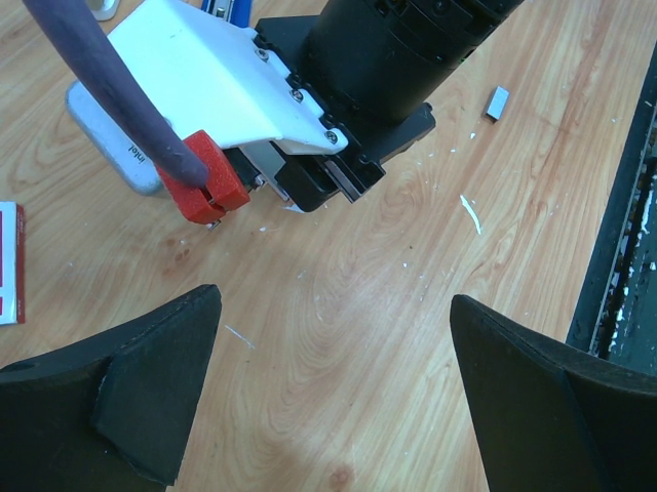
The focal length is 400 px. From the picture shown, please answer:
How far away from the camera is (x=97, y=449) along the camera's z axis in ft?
0.248

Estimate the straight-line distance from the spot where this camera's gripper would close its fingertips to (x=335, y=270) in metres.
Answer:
0.124

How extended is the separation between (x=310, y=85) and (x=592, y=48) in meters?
0.400

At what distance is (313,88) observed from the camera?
0.505ft

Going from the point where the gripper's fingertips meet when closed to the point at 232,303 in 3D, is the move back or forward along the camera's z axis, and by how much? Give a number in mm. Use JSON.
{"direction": "forward", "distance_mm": 101}

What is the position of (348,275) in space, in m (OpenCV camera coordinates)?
(0.009, 0.017, 0.275)

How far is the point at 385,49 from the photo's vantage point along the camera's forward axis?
140mm

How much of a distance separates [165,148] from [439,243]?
24.4 cm

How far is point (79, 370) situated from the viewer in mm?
71

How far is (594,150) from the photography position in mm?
367

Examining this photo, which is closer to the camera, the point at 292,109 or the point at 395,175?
the point at 292,109

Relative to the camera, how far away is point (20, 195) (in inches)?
9.29

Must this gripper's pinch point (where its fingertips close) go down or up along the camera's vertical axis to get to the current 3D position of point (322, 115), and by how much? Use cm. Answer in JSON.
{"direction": "up", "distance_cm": 6.9}

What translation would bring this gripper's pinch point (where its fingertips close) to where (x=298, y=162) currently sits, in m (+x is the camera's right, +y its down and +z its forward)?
(-0.014, -0.053, 0.009)

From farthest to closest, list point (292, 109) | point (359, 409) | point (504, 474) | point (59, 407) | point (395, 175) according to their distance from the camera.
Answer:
point (395, 175) → point (359, 409) → point (292, 109) → point (504, 474) → point (59, 407)

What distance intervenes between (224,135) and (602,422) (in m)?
0.102

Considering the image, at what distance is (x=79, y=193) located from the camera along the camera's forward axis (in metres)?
0.245

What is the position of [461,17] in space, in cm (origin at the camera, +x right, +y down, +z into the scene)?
(4.1, -7.6, 12.9)

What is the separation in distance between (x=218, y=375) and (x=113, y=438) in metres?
0.163

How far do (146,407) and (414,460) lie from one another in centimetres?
20.8

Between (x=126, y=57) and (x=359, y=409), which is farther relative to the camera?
(x=359, y=409)

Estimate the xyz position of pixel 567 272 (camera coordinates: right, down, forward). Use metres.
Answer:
(0.188, 0.018, 0.321)

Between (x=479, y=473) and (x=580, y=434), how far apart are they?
22.9cm

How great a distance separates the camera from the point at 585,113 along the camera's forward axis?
1.238 feet

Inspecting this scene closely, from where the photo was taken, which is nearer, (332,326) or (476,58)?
(332,326)

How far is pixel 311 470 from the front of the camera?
0.236 meters

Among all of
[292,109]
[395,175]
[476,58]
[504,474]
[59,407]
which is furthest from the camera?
[476,58]
